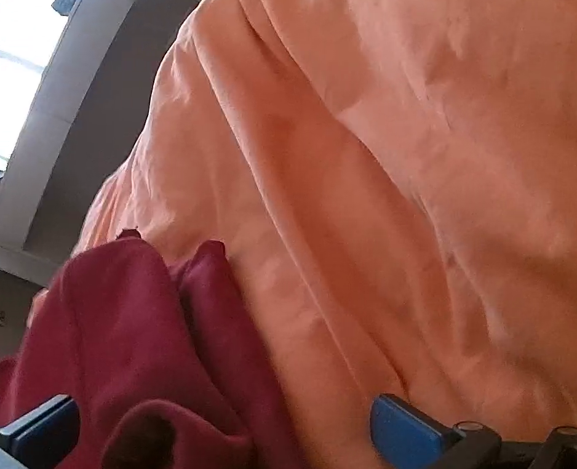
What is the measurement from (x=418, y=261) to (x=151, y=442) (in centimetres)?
10.4

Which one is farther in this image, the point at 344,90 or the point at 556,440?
the point at 344,90

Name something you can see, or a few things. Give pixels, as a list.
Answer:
- garment (153, 356)

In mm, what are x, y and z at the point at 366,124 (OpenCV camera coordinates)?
(30, -42, 167)

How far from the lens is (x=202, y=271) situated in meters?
0.224

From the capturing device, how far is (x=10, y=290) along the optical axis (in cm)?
235.9

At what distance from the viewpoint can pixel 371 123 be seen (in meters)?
0.165

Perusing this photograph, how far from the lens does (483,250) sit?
11.6 cm

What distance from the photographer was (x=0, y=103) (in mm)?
2185

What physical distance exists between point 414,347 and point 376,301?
24mm

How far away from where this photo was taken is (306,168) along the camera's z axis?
0.687 ft

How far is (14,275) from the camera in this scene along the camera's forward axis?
1.777 m

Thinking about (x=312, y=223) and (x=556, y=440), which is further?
(x=312, y=223)

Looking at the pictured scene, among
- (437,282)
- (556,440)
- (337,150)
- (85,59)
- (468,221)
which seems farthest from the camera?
(85,59)

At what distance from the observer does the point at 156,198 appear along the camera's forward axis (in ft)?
1.097

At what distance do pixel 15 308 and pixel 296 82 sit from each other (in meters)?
2.643

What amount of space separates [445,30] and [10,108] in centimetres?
274.3

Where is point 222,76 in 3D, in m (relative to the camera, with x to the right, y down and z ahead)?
(-0.037, -0.095, 0.261)
